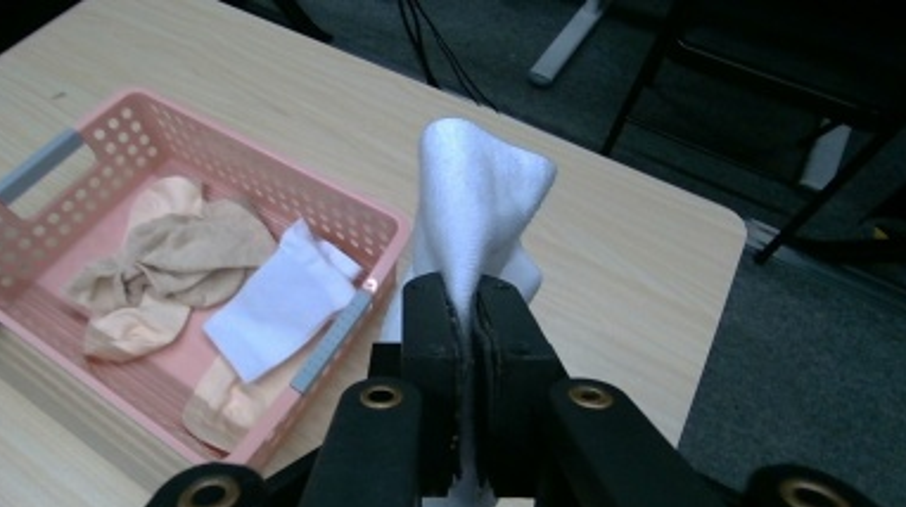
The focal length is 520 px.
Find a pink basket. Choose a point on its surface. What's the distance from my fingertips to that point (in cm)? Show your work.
Where the fingertips would meet: at (450, 314), depth ≈ 11.2 cm
Pink basket: at (5, 254), depth ≈ 41.0 cm
Forward = object depth − fingertip depth = 41.0 − 11.2 = 29.8 cm
Right of the fingertips ≈ -33.2 cm
Down from the fingertips ≈ -3.0 cm
Total distance = √(forward² + right² + down²) = √(29.8² + (-33.2)² + (-3.0)²) = 44.7 cm
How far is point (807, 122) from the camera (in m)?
1.390
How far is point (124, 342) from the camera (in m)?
0.400
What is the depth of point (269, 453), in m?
0.363
